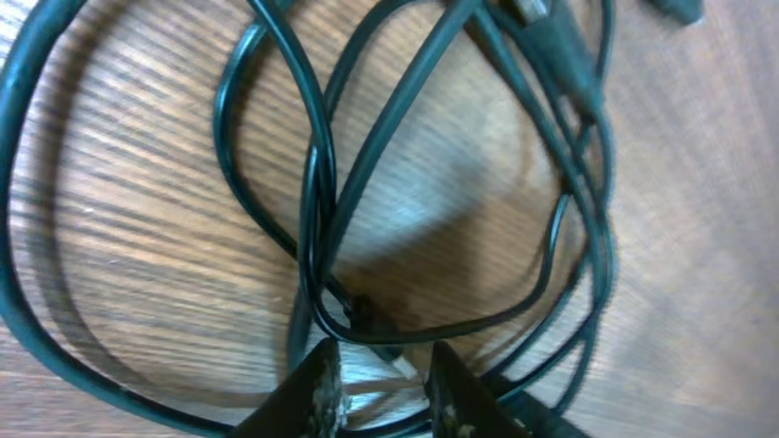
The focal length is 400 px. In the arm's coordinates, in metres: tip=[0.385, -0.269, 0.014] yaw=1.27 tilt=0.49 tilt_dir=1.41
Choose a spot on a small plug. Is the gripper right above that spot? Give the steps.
Small plug: pixel (371, 321)
Where the gripper would land: (352, 313)
Error right in the image ≈ 0.007 m
Error up in the image ≈ -0.004 m
Image right, in the arm's axes = (cos(yaw), sin(yaw)) = (cos(1.27), sin(1.27)) = (0.296, 0.955)
Image up, in the arm's axes = (-sin(yaw), cos(yaw)) = (-0.955, 0.296)
Move = error right · image right + error up · image up = 0.007 · (0.296, 0.955) + (-0.004) · (-0.955, 0.296) = (0.006, 0.006) m
Goal = tip + move = (0.385, -0.269) + (0.006, 0.006) = (0.391, -0.263) m
Length of the move = √(0.006² + 0.006²) = 0.008 m
Lined up (within 0.02 m)? 0.008 < 0.02, so yes
